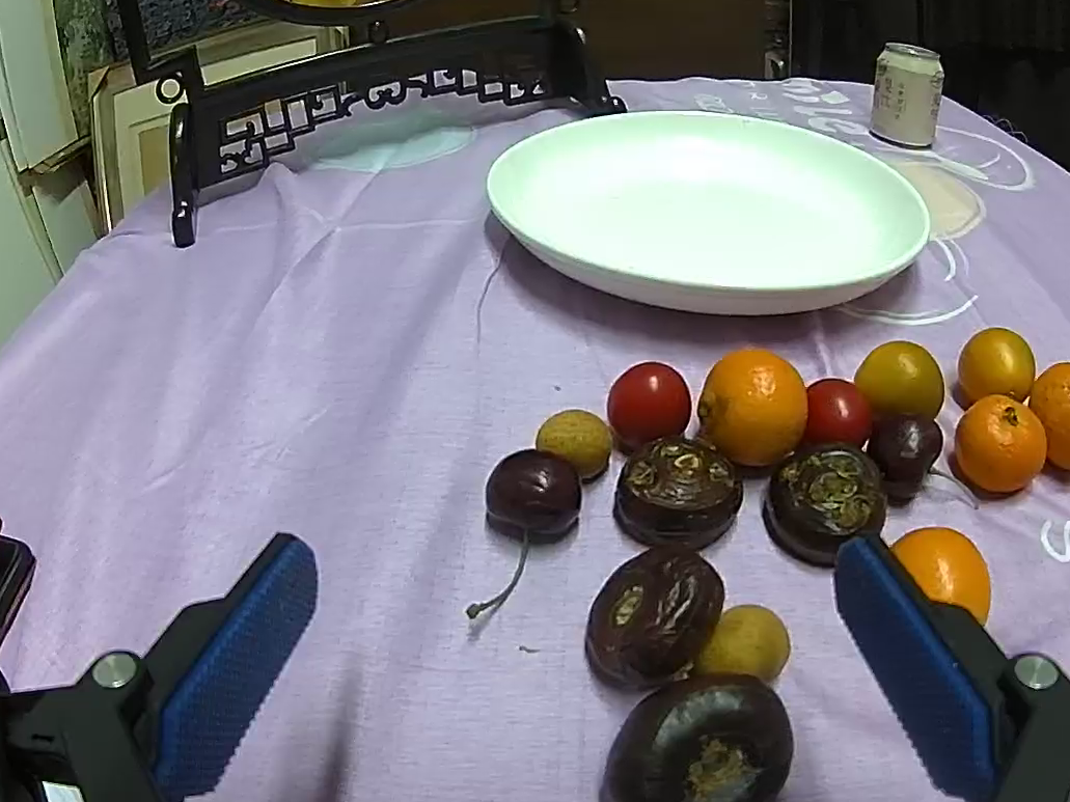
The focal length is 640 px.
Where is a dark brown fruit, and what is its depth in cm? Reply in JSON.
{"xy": [679, 490], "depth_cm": 19.1}
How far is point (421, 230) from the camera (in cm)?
38.5
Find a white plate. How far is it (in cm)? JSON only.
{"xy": [708, 213], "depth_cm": 37.6}
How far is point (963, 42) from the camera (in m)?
1.01
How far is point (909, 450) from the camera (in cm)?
19.6
